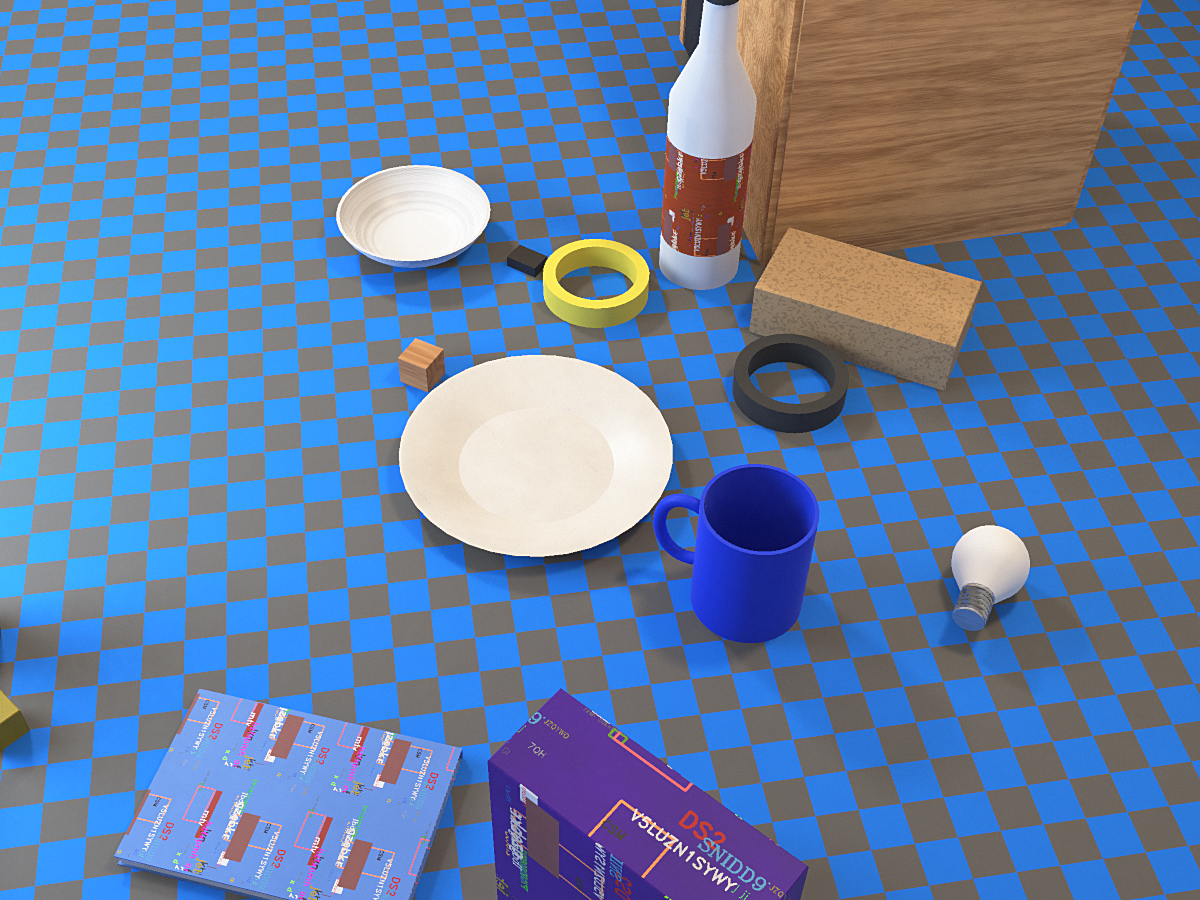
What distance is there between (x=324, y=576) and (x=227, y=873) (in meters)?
0.257

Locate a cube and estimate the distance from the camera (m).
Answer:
(421, 365), 1.265 m

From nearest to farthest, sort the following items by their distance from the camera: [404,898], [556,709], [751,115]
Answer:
[556,709] < [404,898] < [751,115]

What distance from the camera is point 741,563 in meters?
1.041

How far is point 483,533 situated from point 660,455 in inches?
6.46

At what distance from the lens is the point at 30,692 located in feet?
3.502

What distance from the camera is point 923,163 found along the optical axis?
1354mm

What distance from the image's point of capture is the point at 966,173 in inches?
54.16

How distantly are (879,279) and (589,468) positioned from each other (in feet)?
1.058

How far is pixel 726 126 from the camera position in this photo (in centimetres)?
124.8

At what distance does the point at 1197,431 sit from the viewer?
1.268m

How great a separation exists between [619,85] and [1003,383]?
1.867 feet

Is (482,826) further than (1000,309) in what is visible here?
No

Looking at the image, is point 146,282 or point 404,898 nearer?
point 404,898

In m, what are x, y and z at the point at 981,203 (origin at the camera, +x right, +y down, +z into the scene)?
(0.367, -0.237, 1.408)

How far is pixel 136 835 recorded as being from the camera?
38.54 inches

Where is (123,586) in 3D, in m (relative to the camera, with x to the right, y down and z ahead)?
(-0.369, 0.106, 1.134)

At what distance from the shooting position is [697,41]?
158.4 cm

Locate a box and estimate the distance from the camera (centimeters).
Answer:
[866,306], 128.8 centimeters
